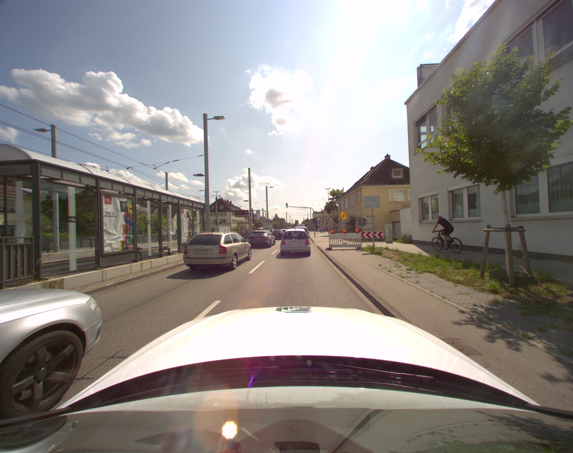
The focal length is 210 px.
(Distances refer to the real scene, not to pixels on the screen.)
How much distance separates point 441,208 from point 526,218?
452cm

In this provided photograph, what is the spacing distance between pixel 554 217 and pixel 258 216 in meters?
26.2

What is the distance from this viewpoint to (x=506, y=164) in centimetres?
410

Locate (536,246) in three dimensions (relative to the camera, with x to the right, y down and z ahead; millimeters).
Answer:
(8568, 725, 7463)

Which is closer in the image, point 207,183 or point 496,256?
point 496,256

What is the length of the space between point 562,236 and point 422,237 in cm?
736

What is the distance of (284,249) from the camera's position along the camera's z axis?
1186cm

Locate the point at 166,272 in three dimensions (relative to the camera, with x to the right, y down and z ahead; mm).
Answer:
(-4554, 1695, 7860)

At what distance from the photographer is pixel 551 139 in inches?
159

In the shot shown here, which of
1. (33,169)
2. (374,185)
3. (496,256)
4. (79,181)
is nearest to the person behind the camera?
(33,169)

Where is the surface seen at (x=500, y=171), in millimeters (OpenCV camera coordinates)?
(4664, -1178, 4753)

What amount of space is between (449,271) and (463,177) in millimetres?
2599

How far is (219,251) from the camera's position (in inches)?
288

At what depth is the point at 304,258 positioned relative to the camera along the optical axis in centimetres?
1095

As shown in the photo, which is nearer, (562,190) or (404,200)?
(562,190)

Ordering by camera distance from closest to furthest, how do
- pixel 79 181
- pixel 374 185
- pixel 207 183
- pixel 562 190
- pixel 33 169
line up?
pixel 33 169, pixel 79 181, pixel 562 190, pixel 207 183, pixel 374 185

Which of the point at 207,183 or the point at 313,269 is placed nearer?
the point at 313,269

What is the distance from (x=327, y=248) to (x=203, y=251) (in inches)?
352

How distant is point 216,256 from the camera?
23.8 ft

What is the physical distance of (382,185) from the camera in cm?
2424

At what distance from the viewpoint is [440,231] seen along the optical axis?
10.5 m

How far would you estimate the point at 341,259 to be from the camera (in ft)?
32.1

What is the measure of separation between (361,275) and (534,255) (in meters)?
6.43
